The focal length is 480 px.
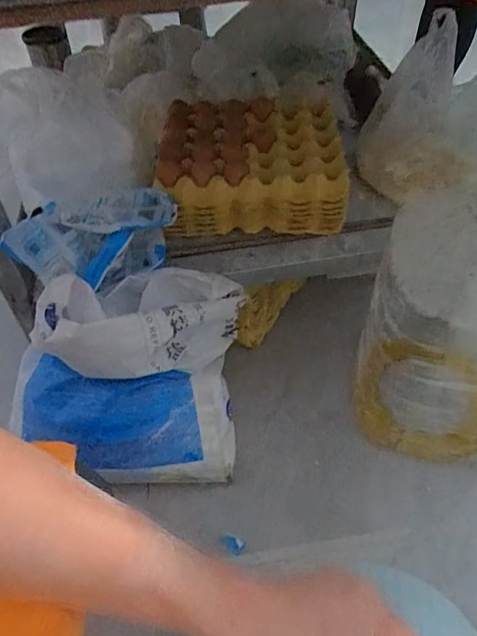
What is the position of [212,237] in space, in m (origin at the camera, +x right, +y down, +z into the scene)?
(-0.043, -0.132, 0.790)

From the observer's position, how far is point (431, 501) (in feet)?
2.42

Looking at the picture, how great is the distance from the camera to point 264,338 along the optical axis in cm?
99.5

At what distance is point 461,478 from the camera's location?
0.75 m

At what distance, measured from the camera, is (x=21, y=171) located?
2.370 feet

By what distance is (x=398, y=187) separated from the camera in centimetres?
85.8

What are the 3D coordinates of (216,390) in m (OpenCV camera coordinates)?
(-0.034, 0.113, 0.750)

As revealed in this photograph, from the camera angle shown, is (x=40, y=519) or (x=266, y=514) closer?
(x=40, y=519)

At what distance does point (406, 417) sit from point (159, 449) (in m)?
0.37

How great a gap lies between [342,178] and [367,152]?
0.20m

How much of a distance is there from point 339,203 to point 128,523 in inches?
22.51

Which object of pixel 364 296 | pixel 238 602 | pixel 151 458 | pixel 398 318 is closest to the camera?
pixel 238 602

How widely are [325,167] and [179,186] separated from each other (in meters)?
0.24

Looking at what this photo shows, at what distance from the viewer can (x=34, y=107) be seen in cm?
66.2

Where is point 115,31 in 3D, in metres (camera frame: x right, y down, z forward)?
(-0.287, -0.670, 1.131)

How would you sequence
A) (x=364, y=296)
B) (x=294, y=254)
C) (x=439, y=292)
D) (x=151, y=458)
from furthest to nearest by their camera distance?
(x=364, y=296)
(x=294, y=254)
(x=151, y=458)
(x=439, y=292)

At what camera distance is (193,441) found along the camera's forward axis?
717mm

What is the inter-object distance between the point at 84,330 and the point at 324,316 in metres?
0.54

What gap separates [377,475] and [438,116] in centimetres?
63.8

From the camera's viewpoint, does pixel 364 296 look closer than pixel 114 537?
No

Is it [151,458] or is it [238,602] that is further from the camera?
[151,458]

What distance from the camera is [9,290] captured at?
2.350 ft

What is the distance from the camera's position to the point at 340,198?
745 mm
